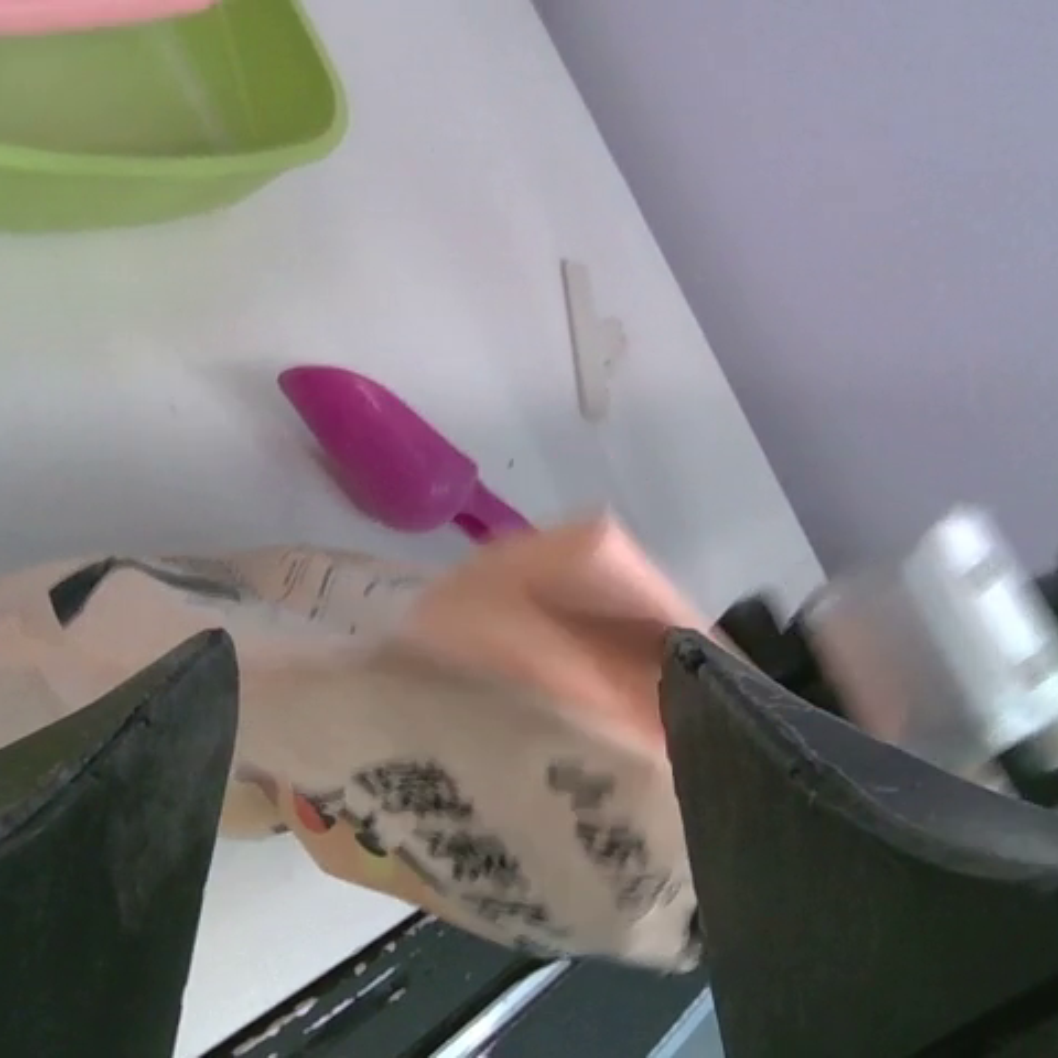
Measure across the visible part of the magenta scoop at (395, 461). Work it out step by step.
Real size ≈ 5.7 cm
Edges: (357, 506), (428, 424)
Size in pixels = √((428 - 357)² + (506 - 424)²) = 108 px
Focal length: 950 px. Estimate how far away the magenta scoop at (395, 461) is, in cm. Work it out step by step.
Depth = focal length · real size / size in pixels = 950 · 5.7 / 108 = 50.1 cm
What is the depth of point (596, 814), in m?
0.183
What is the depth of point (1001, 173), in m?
0.749
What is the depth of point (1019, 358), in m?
0.765
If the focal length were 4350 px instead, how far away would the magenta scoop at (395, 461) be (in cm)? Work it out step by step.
Depth = focal length · real size / size in pixels = 4350 · 5.7 / 108 = 229.6 cm
